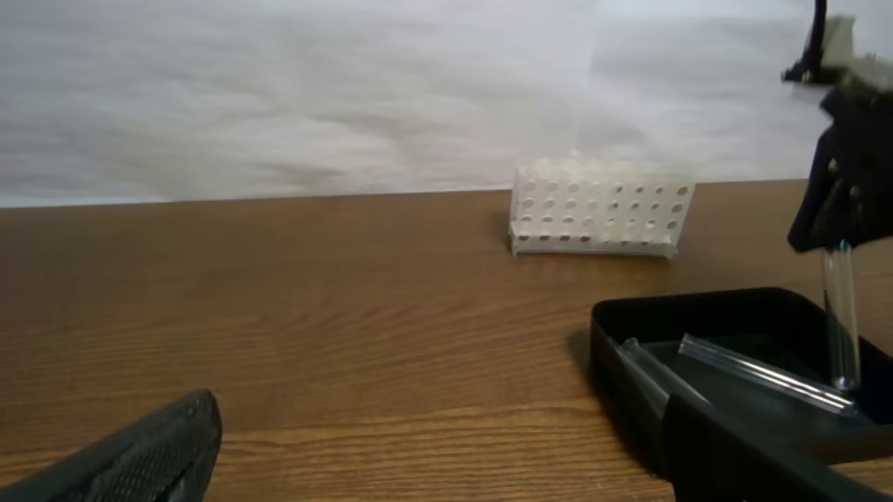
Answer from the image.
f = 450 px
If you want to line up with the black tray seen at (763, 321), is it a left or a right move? With respect to the fingers, the black tray is located on the right.
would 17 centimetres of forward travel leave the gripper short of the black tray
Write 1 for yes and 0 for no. 1
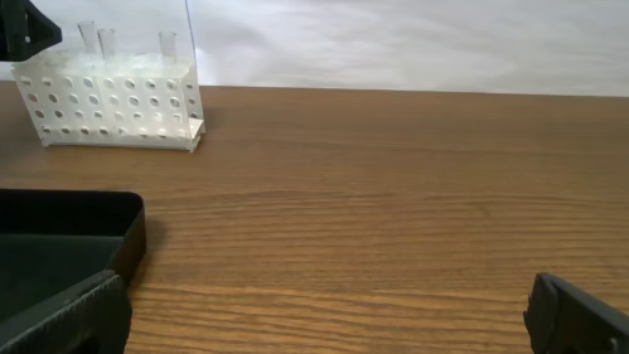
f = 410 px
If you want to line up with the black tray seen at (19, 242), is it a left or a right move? With respect to the fingers, the black tray is located on the left.
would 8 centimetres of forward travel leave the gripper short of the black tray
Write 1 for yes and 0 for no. 1
